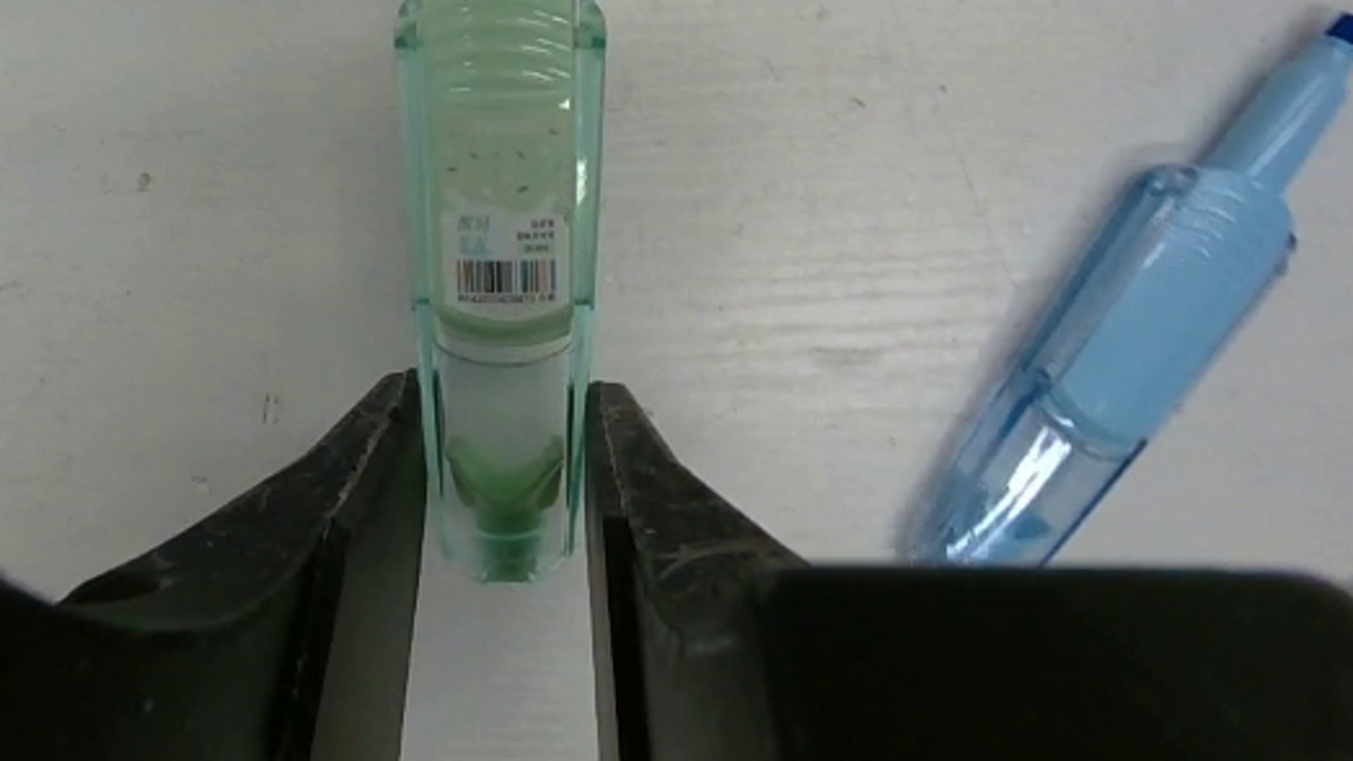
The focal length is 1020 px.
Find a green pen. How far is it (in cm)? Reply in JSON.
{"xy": [503, 45], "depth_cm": 12.3}
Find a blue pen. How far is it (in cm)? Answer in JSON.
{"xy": [1188, 252], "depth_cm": 16.2}
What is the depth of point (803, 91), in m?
0.169
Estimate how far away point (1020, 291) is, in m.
0.176
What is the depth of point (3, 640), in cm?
3.9
